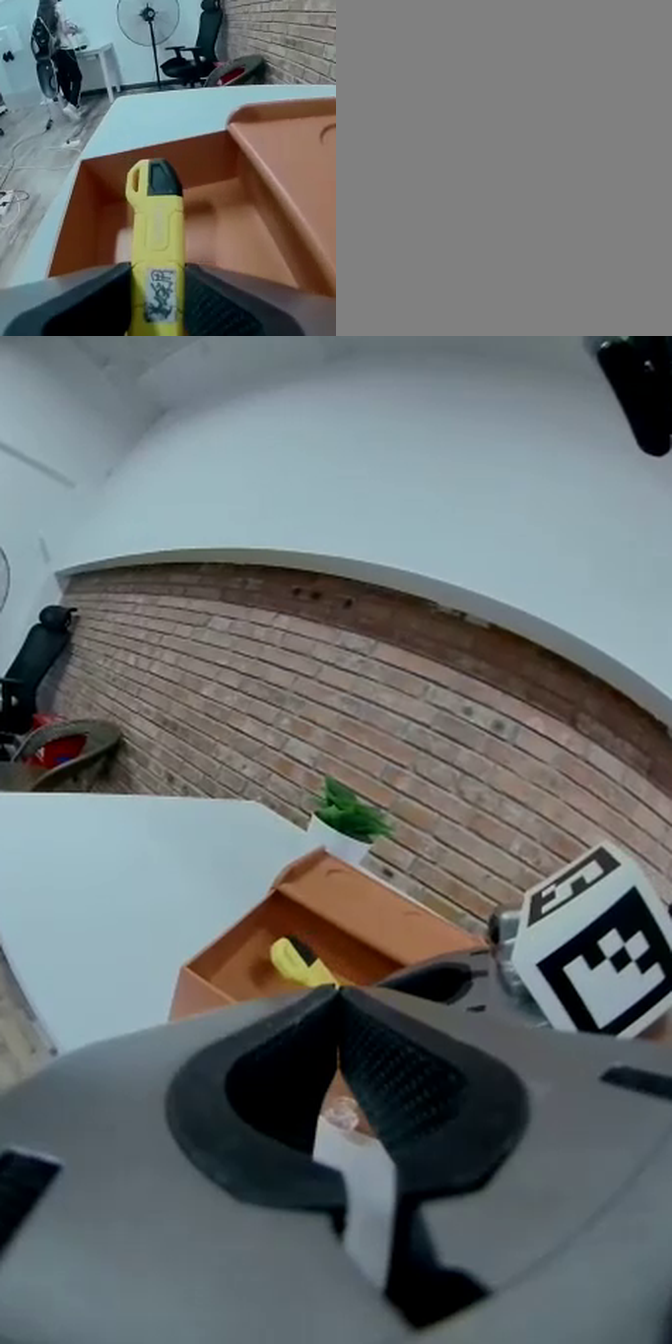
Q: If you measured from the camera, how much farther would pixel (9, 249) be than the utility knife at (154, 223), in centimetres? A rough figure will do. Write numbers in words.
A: ninety-six centimetres
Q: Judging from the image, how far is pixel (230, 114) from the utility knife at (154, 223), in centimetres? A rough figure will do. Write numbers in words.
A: eleven centimetres
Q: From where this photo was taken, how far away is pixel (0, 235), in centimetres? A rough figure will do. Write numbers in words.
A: one hundred sixteen centimetres
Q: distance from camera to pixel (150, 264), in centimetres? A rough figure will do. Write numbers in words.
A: eleven centimetres
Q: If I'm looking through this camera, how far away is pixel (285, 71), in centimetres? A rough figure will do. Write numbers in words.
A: one hundred centimetres
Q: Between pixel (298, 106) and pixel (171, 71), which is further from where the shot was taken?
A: pixel (171, 71)
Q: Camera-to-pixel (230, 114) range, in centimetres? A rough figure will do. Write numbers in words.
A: seventeen centimetres
